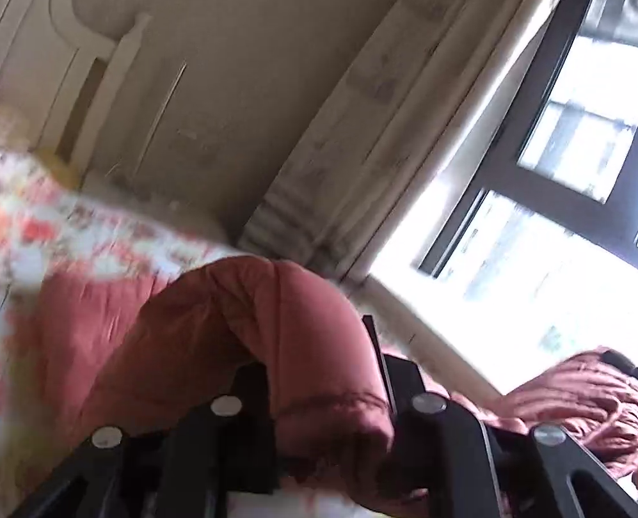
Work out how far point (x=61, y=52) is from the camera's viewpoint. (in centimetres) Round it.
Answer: ~95 cm
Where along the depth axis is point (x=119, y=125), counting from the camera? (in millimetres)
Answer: ~1181 mm
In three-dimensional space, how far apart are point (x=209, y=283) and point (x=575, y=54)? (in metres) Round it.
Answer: ~1.61 m
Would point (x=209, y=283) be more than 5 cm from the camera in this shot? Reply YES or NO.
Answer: YES
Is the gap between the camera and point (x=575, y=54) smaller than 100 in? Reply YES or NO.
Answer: YES
